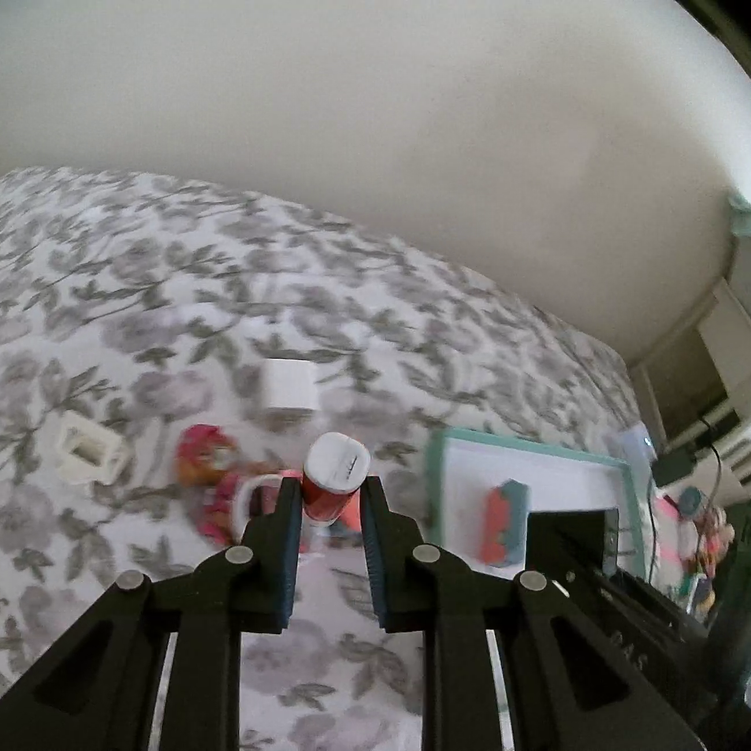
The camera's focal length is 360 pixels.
Of the white cap at <335, 480> and the floral bedspread at <38, 345>, the lower depth value goes to the white cap.
The segment joining the floral bedspread at <38, 345> and the pink toy pup at <203, 455> has a length of 8.0 in.
For the white charger at <290, 390>, the width is 1.7 in.
The z-distance from the camera to the white plastic holder at <88, 450> is 8.3 in.
